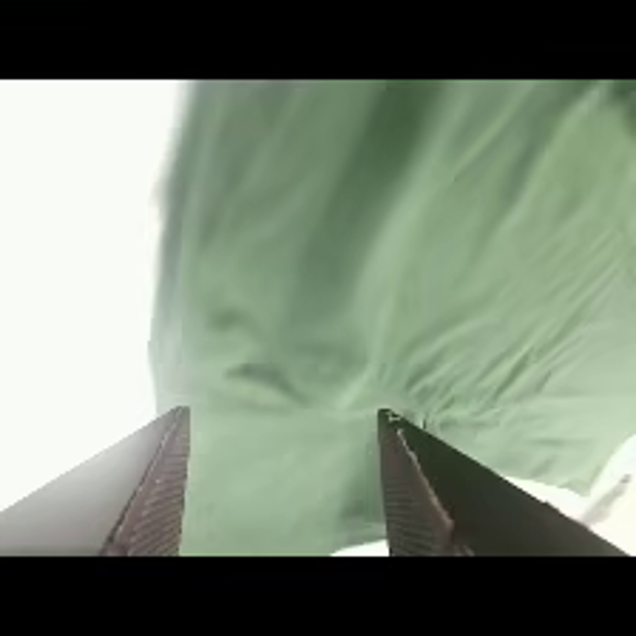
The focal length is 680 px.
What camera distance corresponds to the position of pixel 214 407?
264 millimetres

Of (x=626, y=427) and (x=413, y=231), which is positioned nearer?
(x=413, y=231)

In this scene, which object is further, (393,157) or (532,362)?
(532,362)

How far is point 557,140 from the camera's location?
0.29 meters

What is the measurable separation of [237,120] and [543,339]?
0.28 meters

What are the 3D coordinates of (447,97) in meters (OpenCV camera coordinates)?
(0.052, -0.080, 0.235)

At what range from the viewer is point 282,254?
23.5cm

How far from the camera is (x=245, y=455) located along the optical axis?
30.1 centimetres

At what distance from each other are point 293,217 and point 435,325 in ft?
0.41

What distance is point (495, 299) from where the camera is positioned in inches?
13.48

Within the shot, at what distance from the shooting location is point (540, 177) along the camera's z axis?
0.30 m

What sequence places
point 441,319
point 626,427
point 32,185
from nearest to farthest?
point 32,185, point 441,319, point 626,427

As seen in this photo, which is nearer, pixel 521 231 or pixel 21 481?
pixel 21 481

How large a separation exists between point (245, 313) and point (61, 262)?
73 mm

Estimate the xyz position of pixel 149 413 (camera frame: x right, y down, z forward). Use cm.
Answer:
(-5.3, 3.0, 24.4)

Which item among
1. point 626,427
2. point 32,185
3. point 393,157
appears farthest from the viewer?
point 626,427

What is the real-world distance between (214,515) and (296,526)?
0.228ft

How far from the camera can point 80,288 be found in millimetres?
195

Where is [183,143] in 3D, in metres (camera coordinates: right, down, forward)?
(-0.031, -0.051, 0.186)

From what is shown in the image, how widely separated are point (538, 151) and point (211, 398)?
0.559 feet

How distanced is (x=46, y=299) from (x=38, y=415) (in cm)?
4.5

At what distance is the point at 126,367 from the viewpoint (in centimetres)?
22.4

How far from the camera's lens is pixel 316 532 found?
0.39m
